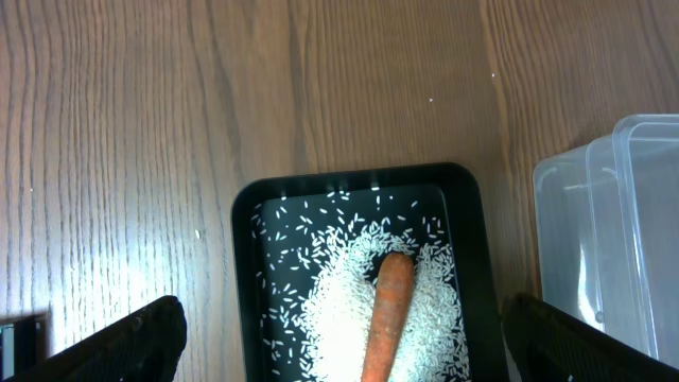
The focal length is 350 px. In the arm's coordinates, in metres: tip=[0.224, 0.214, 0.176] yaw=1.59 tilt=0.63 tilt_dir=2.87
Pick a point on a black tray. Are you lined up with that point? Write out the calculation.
Black tray: at (444, 181)
Where the gripper would land if lowered straight down: (293, 266)
Offset right in the image ≈ 0.124 m
Offset up in the image ≈ 0.071 m
Image right, in the arm's axes = (cos(yaw), sin(yaw)) = (cos(1.59), sin(1.59)) = (-0.019, 1.000)
Image up, in the arm's axes = (-sin(yaw), cos(yaw)) = (-1.000, -0.019)
Move = offset right × image right + offset up × image up = 0.124 × (-0.019, 1.000) + 0.071 × (-1.000, -0.019) = (-0.073, 0.123) m
New position = tip + move = (0.224, 0.214) + (-0.073, 0.123) = (0.151, 0.337) m
Distance to move = √((-0.073)² + 0.123²) = 0.143 m
Lined up (within 0.02 m)? 0.143 ≥ 0.02, so no
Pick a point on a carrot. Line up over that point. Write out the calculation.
Carrot: at (397, 270)
Where the gripper would land if lowered straight down: (293, 266)
Offset right in the image ≈ 0.077 m
Offset up in the image ≈ -0.001 m
Image right, in the arm's axes = (cos(yaw), sin(yaw)) = (cos(1.59), sin(1.59)) = (-0.019, 1.000)
Image up, in the arm's axes = (-sin(yaw), cos(yaw)) = (-1.000, -0.019)
Move = offset right × image right + offset up × image up = 0.077 × (-0.019, 1.000) + (-0.001) × (-1.000, -0.019) = (0.000, 0.077) m
New position = tip + move = (0.224, 0.214) + (0.000, 0.077) = (0.224, 0.291) m
Distance to move = √(0.000² + 0.077²) = 0.077 m
Already lined up (within 0.02 m)? 0.077 ≥ 0.02, so no
